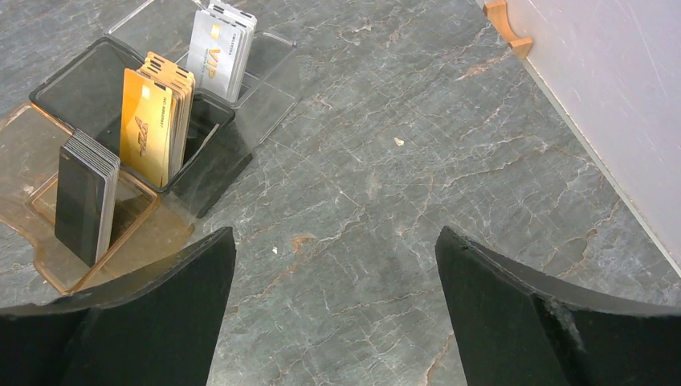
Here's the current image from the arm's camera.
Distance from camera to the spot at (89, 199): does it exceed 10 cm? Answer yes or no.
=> yes
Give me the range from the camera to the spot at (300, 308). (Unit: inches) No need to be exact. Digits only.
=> 10
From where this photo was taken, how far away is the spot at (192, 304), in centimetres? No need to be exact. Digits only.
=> 10
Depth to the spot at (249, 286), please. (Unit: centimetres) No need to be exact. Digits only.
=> 27
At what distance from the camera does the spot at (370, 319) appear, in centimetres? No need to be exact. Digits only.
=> 25
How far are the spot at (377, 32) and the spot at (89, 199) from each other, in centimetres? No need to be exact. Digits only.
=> 31
